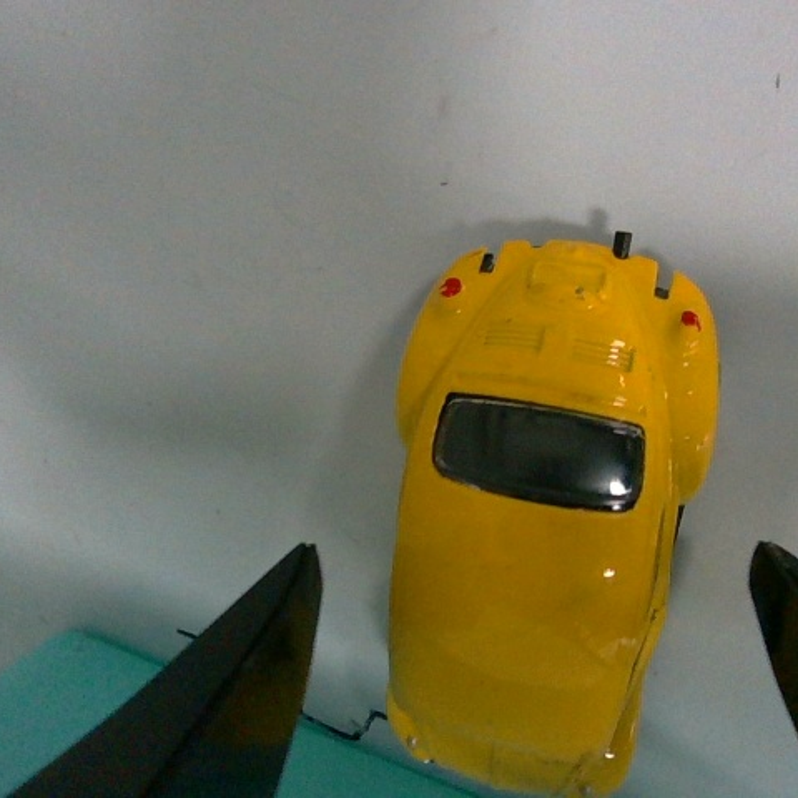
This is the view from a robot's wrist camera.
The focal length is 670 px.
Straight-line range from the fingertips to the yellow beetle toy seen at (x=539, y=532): 1 in.
